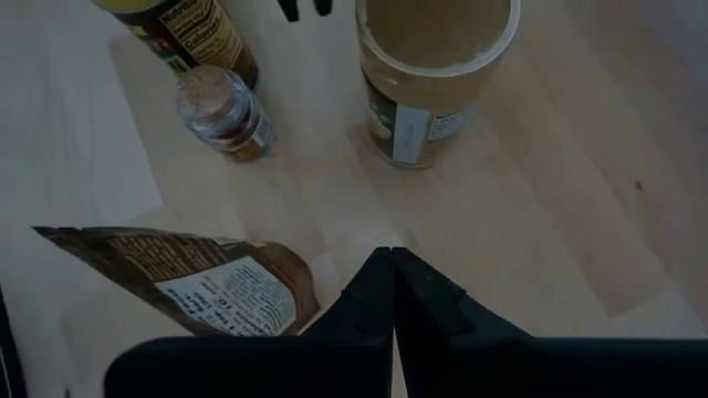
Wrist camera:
Input: What's the range from the camera to the spot at pixel (242,254) (centimeters)? Format: JSON
Output: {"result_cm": 17.3}
Input: Can you estimate how far the spot at pixel (314,301) is from the spot at pixel (242,254) (centimeters)? Format: JSON
Output: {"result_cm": 5.8}
Input: Say whether the spot at pixel (497,268) is located less than 9 centimetres from the camera that shot this. Format: JSON
Output: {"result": false}
Input: Let me know the depth of the spot at pixel (144,226). I need it in centimeters. Format: JSON
Output: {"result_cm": 23.5}
Input: Please report the distance between the lens and the spot at pixel (605,152). I need it in centimeters. Format: JSON
Output: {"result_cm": 22.4}
Input: Estimate depth: the spot at pixel (314,301). I need it in centimeters. Format: JSON
Output: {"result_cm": 21.0}
